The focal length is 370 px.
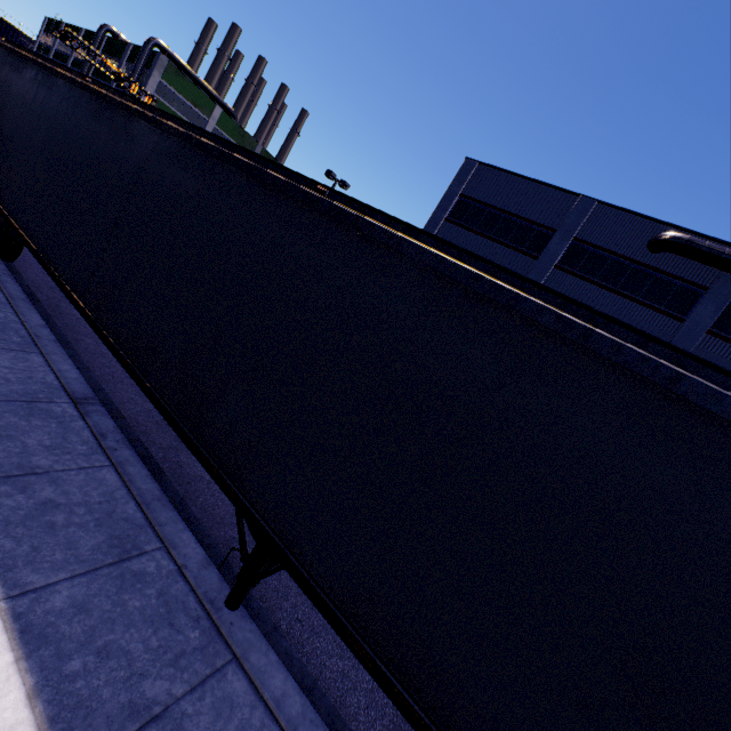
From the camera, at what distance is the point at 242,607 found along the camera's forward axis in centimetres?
351

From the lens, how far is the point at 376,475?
273 cm

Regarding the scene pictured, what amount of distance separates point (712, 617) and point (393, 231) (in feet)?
9.78

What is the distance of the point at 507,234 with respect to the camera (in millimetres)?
23484

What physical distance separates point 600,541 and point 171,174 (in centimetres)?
546

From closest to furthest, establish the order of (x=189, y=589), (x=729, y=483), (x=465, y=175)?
(x=729, y=483) < (x=189, y=589) < (x=465, y=175)

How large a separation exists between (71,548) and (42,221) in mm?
5450

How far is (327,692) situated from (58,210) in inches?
291

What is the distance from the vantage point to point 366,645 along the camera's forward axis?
259cm

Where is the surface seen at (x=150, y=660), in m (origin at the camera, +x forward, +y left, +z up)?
(2.75, 1.62, -2.22)

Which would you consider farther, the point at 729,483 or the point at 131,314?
the point at 131,314

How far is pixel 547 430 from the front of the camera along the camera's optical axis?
225 cm

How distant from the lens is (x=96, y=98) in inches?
219

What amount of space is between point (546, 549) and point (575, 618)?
1.21ft

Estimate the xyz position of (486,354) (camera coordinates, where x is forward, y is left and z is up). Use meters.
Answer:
(2.48, -0.82, 0.07)

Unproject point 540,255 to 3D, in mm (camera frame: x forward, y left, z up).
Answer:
(22125, -10613, 6672)

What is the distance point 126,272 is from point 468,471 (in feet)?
15.3

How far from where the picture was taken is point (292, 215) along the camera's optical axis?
343 cm

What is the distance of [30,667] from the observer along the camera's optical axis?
236 cm

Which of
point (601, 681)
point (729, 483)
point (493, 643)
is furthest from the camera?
point (493, 643)

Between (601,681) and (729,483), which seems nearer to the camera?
(729,483)

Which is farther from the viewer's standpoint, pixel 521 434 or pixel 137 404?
pixel 137 404

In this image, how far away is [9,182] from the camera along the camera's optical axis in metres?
6.71
